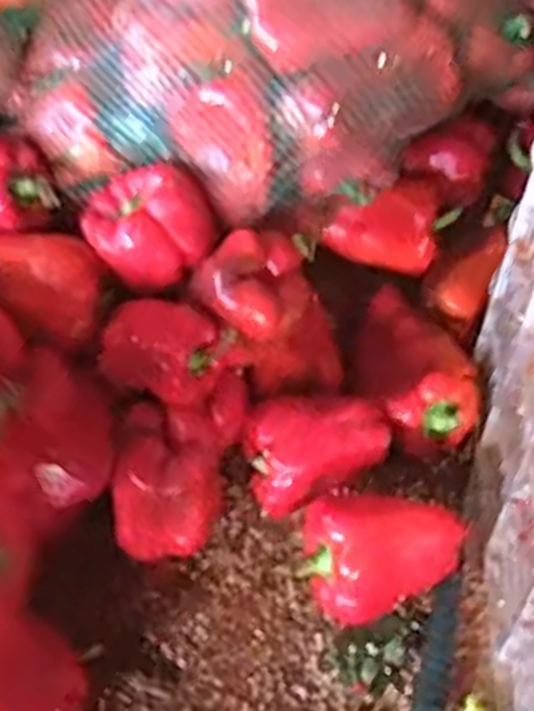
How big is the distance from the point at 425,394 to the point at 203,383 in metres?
0.17

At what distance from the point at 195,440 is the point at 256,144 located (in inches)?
8.20

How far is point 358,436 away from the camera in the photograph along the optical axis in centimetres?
71.7

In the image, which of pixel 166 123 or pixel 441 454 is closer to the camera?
pixel 166 123

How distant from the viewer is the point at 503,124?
79.4 cm

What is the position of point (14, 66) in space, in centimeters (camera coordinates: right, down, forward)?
(-18.3, -20.9, 70.2)

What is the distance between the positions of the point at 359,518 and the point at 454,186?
303mm

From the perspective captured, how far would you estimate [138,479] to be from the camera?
2.192ft

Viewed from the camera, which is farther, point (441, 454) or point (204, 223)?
point (441, 454)

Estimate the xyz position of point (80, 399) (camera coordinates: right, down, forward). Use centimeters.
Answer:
(-12.7, 2.9, 68.5)

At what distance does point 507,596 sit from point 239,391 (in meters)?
0.24

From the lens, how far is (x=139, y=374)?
686 mm

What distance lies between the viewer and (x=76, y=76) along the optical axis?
701mm

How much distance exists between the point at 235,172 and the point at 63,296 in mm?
148

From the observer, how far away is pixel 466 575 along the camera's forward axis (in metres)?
0.72

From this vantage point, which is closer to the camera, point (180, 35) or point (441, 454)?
point (180, 35)

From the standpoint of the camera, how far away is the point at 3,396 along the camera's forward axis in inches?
24.25

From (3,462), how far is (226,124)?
0.27m

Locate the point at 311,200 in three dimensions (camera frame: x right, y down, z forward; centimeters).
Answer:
(3.3, -11.4, 71.5)

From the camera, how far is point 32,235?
69.1cm

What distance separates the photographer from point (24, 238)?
689 millimetres
